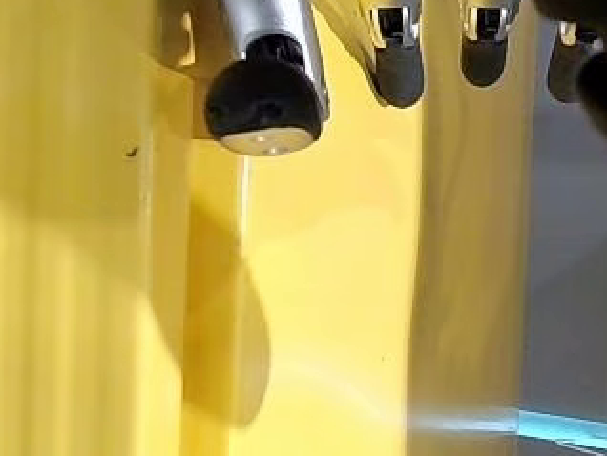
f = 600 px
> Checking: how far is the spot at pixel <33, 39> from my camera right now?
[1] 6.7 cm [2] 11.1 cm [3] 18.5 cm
2
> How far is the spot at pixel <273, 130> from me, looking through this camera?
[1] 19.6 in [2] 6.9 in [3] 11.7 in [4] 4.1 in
4
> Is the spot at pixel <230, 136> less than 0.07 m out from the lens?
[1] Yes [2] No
2
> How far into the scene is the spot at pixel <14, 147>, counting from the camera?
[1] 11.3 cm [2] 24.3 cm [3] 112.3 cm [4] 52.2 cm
1
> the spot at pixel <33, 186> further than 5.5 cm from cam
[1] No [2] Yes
2
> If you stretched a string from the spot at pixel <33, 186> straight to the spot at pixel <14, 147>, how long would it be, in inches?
0.3 in.
